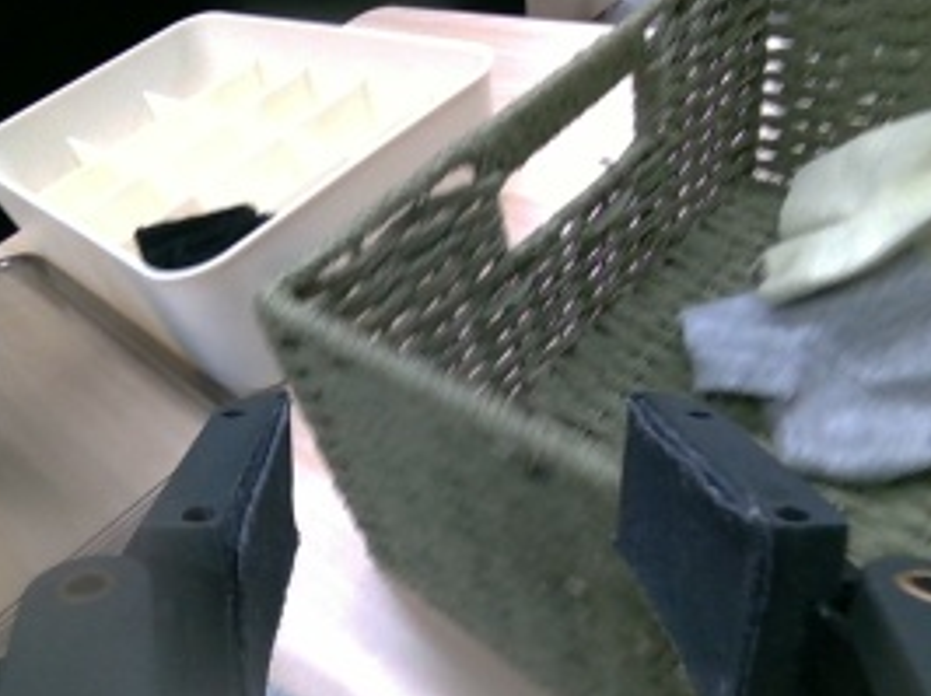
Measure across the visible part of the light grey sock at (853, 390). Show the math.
True size ≈ 6.2 cm
Opposite edges: (829, 291), (876, 481)
Size in pixels = sqrt((876 - 829)^2 + (481 - 291)^2) = 196 px
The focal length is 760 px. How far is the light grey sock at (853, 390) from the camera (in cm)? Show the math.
Depth = focal length * true size / size in pixels = 760 * 6.2 / 196 = 24.0 cm
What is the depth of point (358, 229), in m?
0.204
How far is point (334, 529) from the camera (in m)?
0.286
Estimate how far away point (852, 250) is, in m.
0.250
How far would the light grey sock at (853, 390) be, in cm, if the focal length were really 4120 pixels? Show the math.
Depth = focal length * true size / size in pixels = 4120 * 6.2 / 196 = 130.3 cm
